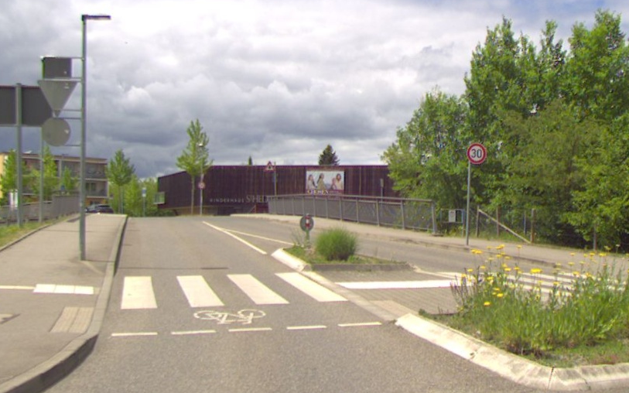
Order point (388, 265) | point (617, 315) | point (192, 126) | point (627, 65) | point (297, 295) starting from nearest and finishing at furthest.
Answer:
point (617, 315) < point (297, 295) < point (388, 265) < point (627, 65) < point (192, 126)

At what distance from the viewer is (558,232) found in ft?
79.1

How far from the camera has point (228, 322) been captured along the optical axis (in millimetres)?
9886

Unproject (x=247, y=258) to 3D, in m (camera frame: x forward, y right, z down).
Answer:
(18.37, -1.58, 1.43)

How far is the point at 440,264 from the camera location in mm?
17821

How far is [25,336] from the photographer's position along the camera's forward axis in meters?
8.21

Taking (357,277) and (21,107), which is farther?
(21,107)

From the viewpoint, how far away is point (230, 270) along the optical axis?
15814 millimetres

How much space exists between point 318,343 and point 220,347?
41.9 inches

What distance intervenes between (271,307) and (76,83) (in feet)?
26.0

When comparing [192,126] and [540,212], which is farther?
[192,126]

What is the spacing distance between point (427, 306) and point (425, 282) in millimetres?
2894

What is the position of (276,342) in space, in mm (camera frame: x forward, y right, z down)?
(8490, -411, 1554)

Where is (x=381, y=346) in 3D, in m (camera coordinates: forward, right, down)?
(8.25, 0.74, 1.57)

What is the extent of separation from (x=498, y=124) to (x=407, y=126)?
5357mm

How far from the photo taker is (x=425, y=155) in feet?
112

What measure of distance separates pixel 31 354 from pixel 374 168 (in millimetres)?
70894

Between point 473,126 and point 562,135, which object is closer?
point 562,135

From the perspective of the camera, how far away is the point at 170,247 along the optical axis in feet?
68.8

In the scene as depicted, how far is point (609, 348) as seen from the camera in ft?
25.1

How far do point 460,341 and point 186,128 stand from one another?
206ft

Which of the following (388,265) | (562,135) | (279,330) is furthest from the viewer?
(562,135)

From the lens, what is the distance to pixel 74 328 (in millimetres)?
9222
